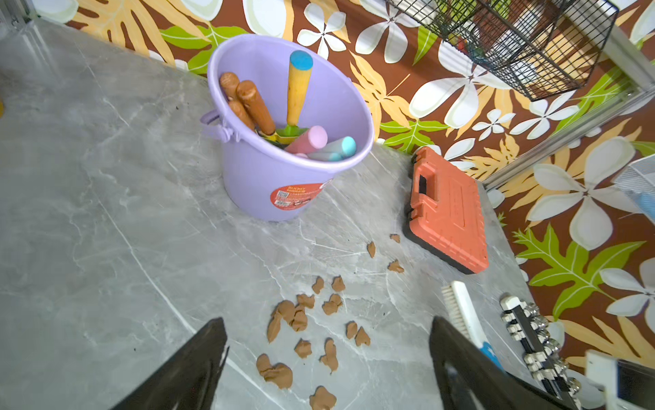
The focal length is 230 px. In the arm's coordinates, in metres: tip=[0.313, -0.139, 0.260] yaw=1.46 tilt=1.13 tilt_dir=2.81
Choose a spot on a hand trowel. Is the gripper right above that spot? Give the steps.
Hand trowel: pixel (299, 89)
Going straight down, the gripper lands at: (239, 361)
Gap right in the image ≈ -0.011 m (as if seen from straight overhead; perspective puts the point's pixel right of the landing spot)
Gap up in the image ≈ 0.244 m
Image right, in the arm's axes = (cos(yaw), sin(yaw)) = (cos(1.46), sin(1.46)) = (0.111, 0.994)
Image up, in the arm's axes = (-sin(yaw), cos(yaw)) = (-0.994, 0.111)
Move = gap right × image right + gap up × image up = -0.011 × (0.111, 0.994) + 0.244 × (-0.994, 0.111) = (-0.244, 0.016) m
New position = tip + move = (0.313, -0.139) + (-0.244, 0.016) = (0.069, -0.123) m
Distance to move = √((-0.244)² + 0.016²) = 0.245 m
Lined up (within 0.02 m)? 0.245 ≥ 0.02, so no
